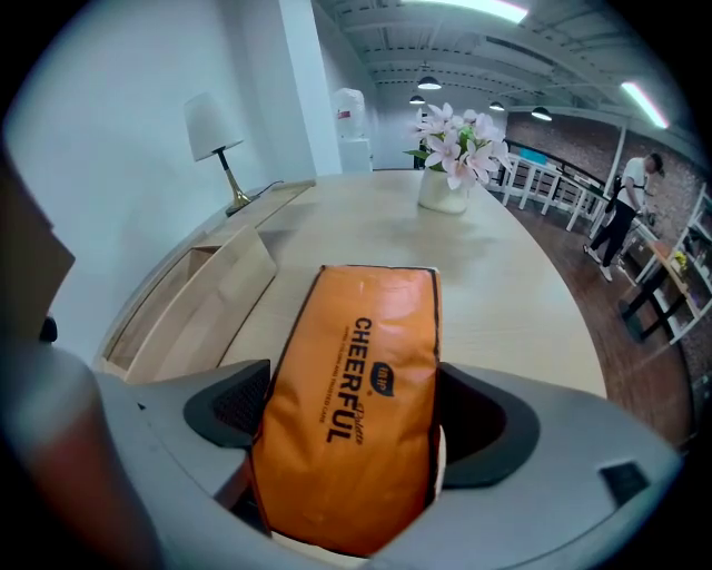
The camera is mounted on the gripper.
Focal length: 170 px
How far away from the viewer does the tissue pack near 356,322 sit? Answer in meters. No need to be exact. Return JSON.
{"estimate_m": 0.10}
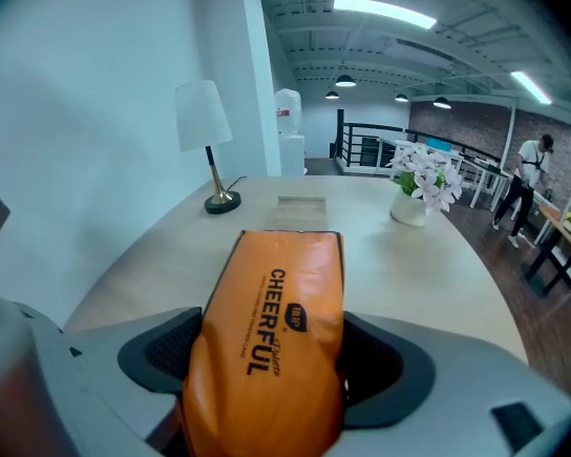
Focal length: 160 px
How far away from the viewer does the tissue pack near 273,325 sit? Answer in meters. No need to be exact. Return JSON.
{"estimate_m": 0.08}
